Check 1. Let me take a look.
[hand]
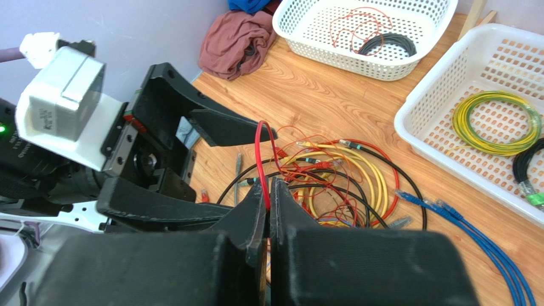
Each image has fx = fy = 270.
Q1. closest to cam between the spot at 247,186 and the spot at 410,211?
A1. The spot at 410,211 is the nearer one.

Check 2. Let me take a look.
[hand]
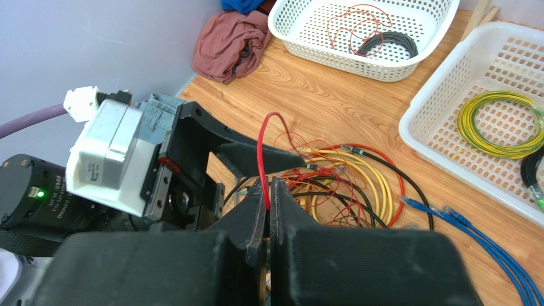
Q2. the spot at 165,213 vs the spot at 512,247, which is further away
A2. That would be the spot at 512,247.

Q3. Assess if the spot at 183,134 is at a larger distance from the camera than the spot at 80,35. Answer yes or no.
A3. No.

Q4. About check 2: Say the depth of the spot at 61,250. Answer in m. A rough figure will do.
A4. 0.03 m, roughly.

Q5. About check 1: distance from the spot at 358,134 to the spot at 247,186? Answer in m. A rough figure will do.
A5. Roughly 0.25 m in a straight line.

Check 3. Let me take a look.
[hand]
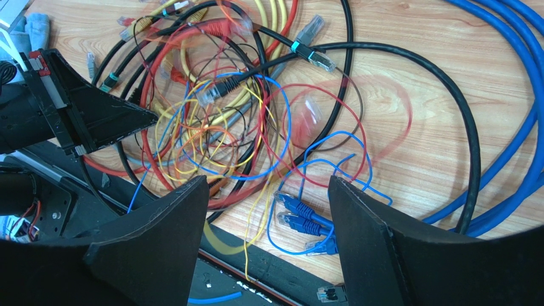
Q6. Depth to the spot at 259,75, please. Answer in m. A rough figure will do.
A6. It's roughly 0.28 m from the lens.

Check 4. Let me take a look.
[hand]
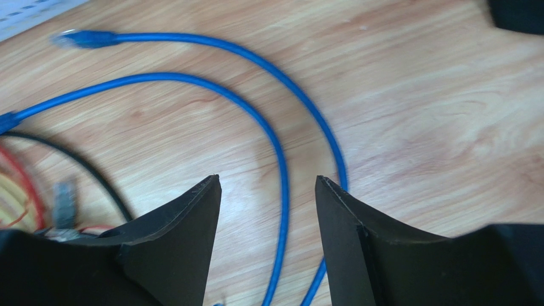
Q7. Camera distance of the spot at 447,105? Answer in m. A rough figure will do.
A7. Its depth is about 0.18 m.

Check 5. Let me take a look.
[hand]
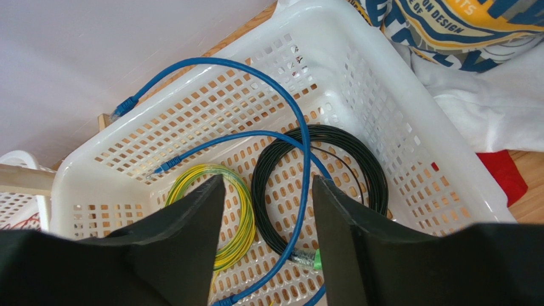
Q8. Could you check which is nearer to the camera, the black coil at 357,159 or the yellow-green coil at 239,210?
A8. the black coil

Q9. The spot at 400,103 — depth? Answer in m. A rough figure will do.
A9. 0.19 m, roughly.

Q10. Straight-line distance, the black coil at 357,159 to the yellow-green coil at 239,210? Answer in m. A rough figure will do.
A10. It comes to 0.14 m.

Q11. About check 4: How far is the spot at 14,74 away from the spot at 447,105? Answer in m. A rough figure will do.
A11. Close to 0.32 m.

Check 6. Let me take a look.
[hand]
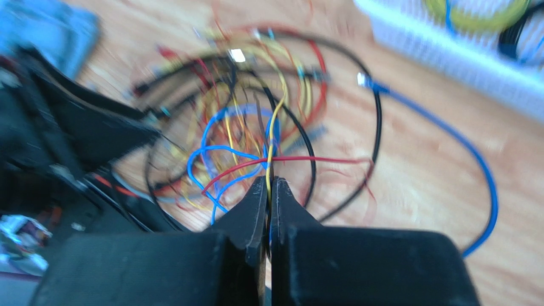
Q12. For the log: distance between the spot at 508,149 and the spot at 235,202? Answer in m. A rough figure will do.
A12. Looks like 0.34 m.

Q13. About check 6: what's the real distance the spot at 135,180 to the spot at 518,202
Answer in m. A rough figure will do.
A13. My estimate is 0.49 m.

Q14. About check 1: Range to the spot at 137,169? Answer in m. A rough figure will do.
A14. 0.22 m, roughly.

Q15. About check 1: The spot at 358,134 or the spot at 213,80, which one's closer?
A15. It looks like the spot at 358,134 is nearer.

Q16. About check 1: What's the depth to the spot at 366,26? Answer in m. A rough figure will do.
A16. Roughly 0.66 m from the viewpoint.

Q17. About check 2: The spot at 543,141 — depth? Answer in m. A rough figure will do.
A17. 0.43 m or so.

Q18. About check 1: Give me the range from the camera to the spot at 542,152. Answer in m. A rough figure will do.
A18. Depth: 0.44 m.

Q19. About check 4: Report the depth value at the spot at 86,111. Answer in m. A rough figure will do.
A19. Around 0.21 m.

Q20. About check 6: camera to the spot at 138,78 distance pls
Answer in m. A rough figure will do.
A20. It's about 0.44 m away.

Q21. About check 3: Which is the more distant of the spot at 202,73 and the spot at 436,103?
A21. Looks like the spot at 202,73.

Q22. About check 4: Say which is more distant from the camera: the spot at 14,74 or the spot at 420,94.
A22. The spot at 14,74.

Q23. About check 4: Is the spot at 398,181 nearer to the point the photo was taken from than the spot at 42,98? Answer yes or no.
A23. Yes.

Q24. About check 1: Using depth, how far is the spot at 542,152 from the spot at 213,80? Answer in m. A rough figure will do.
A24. I'd say 0.69 m.

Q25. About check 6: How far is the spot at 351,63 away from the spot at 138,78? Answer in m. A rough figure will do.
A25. roughly 0.33 m

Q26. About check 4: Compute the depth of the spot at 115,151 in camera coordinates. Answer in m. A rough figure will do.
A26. Roughly 0.21 m from the viewpoint.

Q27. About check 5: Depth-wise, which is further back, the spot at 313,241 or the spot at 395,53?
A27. Probably the spot at 313,241.

